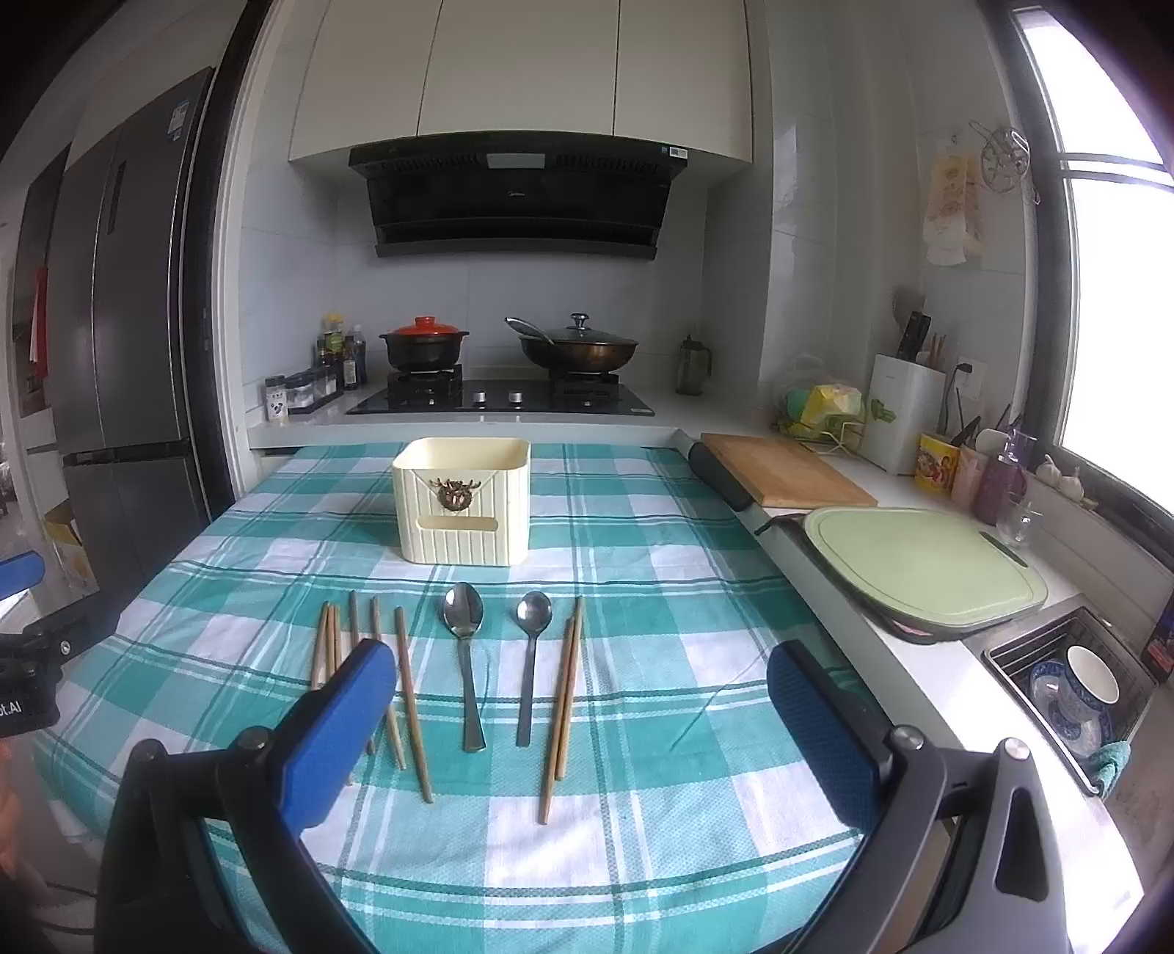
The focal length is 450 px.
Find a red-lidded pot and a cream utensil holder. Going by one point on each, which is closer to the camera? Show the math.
Red-lidded pot: at (422, 346), depth ≈ 107.7 cm
Cream utensil holder: at (462, 492), depth ≈ 49.8 cm
Depths: 49.8 < 107.7
Closer: cream utensil holder
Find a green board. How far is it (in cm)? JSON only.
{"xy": [931, 571], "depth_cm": 42.3}
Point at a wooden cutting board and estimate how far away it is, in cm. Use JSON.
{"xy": [780, 472], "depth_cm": 68.1}
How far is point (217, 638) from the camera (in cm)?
35.7
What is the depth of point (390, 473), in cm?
79.8
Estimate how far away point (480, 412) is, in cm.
102.0
